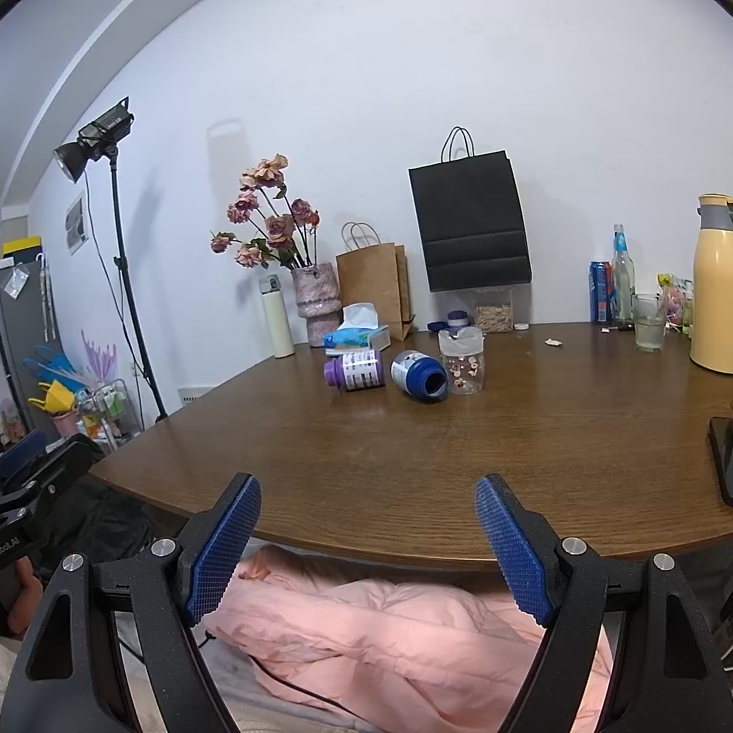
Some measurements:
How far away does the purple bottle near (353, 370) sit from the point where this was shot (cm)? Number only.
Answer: 58.0
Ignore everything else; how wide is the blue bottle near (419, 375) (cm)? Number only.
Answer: 6.6
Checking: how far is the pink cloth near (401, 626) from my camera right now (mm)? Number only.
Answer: 221
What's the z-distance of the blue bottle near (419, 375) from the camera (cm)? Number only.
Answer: 48.6
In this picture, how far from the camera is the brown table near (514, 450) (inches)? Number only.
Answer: 13.6
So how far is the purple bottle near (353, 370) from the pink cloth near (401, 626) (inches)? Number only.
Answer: 16.5
